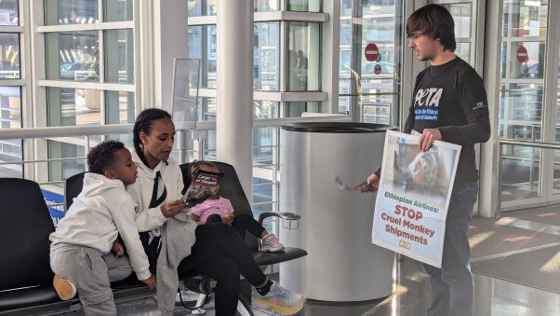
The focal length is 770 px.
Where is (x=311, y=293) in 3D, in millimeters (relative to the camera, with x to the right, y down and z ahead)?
(182, 790, 4520)

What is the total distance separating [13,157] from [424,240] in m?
6.03

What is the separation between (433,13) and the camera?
131 inches

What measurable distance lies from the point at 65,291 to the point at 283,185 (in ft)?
5.84

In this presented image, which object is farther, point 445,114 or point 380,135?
point 380,135

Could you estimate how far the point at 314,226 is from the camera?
176 inches

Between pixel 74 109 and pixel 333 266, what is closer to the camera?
pixel 333 266

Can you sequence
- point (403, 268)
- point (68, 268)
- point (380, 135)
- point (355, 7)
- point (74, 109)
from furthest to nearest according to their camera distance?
point (74, 109) > point (355, 7) > point (403, 268) > point (380, 135) > point (68, 268)

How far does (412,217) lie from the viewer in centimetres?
344

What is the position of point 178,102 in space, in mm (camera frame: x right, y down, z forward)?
(-579, -317, 4387)

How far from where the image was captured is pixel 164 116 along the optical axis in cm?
364

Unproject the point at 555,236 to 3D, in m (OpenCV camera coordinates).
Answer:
(2.12, 0.60, 5.94)

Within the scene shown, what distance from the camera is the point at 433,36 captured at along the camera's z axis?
3326 mm

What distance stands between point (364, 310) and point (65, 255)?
187cm

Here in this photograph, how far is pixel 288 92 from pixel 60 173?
4.03 meters

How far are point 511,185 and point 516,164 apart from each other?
204mm

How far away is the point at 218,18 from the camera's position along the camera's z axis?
14.7 feet

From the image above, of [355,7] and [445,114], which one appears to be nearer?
[445,114]

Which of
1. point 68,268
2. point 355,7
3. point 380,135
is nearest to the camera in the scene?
point 68,268

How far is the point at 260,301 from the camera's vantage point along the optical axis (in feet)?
12.7

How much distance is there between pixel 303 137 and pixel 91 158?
4.74 feet

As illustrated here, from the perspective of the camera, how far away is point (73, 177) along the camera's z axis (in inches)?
140

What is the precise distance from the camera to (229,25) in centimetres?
443
